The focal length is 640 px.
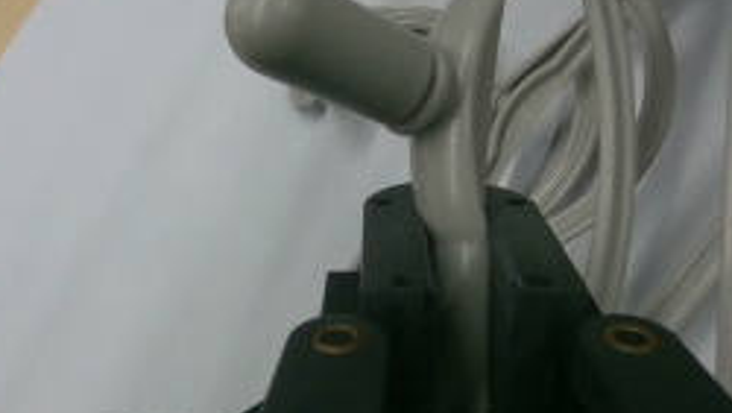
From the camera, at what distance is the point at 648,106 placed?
0.713 ft

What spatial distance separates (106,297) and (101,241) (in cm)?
2.6

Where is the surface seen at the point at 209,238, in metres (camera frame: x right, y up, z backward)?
(-0.064, -0.013, -0.264)

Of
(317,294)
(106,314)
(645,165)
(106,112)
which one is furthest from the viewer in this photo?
(106,112)

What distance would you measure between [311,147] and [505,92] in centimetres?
8.2

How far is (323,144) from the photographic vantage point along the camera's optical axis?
26.5 centimetres

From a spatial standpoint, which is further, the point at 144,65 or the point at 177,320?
the point at 144,65

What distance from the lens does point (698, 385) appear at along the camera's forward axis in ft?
0.207

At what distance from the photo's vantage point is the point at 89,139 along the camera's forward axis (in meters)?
0.305

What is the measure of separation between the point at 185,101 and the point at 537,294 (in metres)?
0.251

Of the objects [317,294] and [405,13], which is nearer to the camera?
[317,294]

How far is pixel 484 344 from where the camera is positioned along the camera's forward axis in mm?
86

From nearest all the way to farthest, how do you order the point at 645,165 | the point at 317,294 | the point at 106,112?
the point at 645,165
the point at 317,294
the point at 106,112

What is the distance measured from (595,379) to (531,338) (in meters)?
0.012

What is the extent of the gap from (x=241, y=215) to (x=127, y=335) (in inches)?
2.58

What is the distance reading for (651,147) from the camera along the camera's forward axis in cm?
21.8

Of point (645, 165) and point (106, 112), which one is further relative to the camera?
point (106, 112)

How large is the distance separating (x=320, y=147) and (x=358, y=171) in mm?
21

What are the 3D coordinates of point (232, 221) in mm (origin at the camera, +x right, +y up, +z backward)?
(-54, -6, -264)

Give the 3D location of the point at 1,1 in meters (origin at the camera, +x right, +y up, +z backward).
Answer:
(-0.225, 0.127, -0.398)

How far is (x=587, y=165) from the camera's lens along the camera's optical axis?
0.222 meters

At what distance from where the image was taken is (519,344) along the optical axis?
7.6 centimetres

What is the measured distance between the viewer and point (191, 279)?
0.851ft
